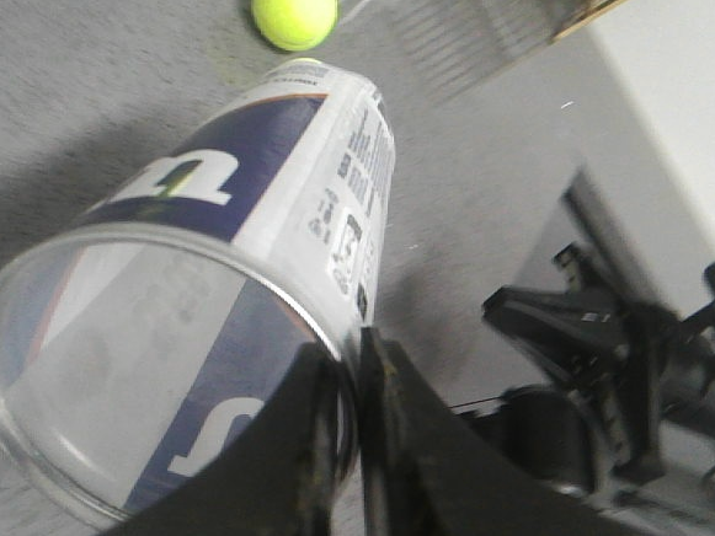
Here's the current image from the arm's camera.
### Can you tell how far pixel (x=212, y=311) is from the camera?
18.2 cm.

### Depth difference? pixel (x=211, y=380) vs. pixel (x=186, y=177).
4.4 cm.

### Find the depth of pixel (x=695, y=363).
34.1 cm.

